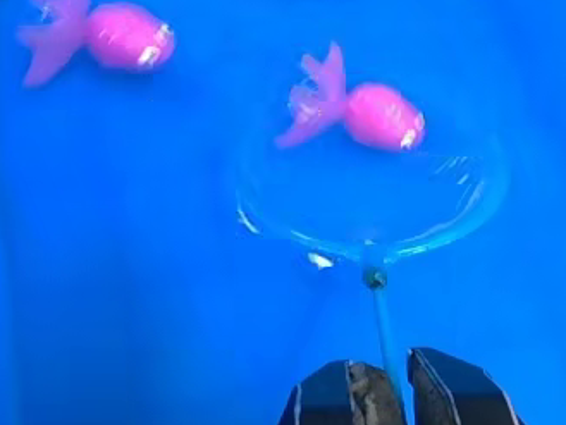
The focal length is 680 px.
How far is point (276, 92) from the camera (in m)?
0.182
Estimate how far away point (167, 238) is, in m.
0.163
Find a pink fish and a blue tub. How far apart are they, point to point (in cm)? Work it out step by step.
Pink fish: pixel (123, 36), depth ≈ 16.9 cm
Blue tub: pixel (38, 286), depth ≈ 15.4 cm
Difference across the image ≈ 6.5 cm
Depth difference = 16.9 − 15.4 = 1.5 cm
Total distance = √(difference across the image² + depth difference²) = √(6.5² + 1.5²) = 6.7 cm
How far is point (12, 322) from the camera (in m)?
0.148
